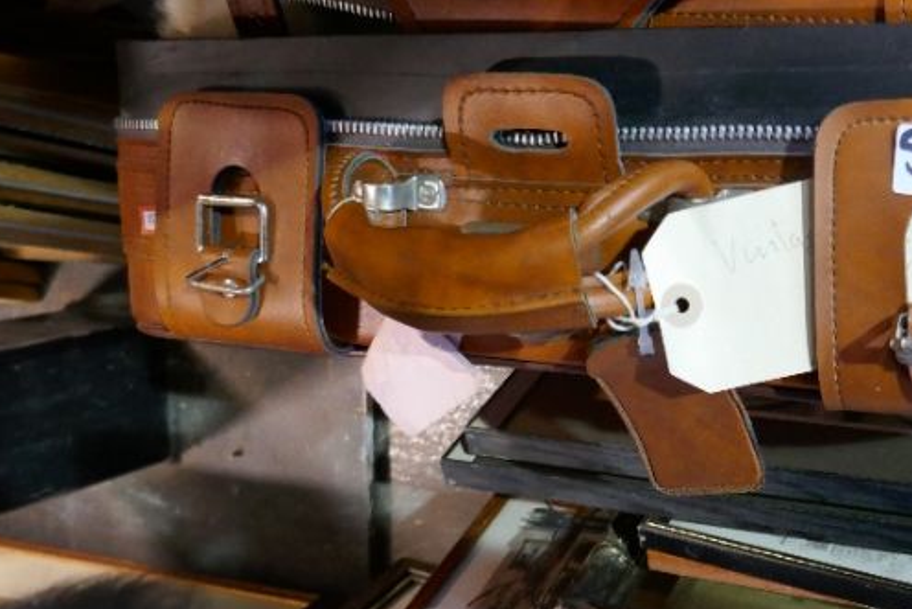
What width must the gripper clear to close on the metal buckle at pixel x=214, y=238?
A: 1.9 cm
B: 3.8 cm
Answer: B
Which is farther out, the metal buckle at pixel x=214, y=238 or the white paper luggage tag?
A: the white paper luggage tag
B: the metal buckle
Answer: B
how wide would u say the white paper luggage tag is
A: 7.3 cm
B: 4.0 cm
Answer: A
